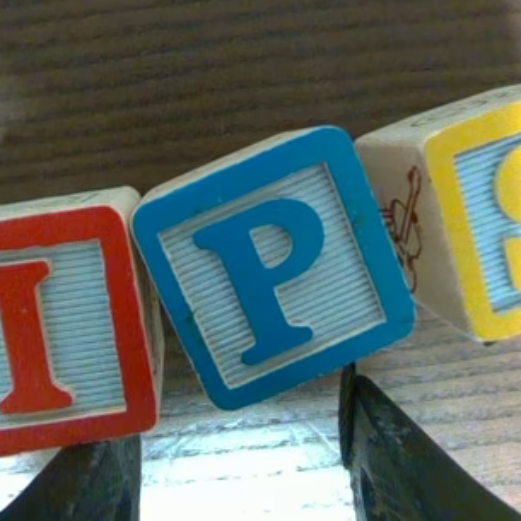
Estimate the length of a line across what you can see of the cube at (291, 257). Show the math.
True span ~ 2.9 cm
Edge pixels: (168, 310), (380, 220)
Span in the image = sqrt((380 - 168)**2 + (310 - 220)**2) = 230 px
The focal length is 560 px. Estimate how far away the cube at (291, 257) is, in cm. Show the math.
Distance = focal length * true span / span in the image = 560 * 2.9 / 230 = 7.1 cm
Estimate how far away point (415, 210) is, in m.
0.077
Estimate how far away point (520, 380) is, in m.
0.107
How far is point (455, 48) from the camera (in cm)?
9.7
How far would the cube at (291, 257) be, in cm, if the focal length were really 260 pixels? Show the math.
Distance = focal length * true span / span in the image = 260 * 2.9 / 230 = 3.3 cm
